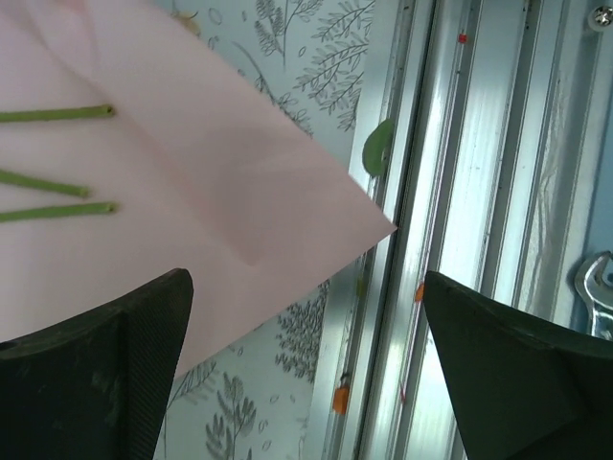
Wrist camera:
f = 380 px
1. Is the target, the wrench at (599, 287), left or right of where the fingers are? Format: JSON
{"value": "right"}
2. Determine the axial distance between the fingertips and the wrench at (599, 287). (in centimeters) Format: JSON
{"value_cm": 1.5}
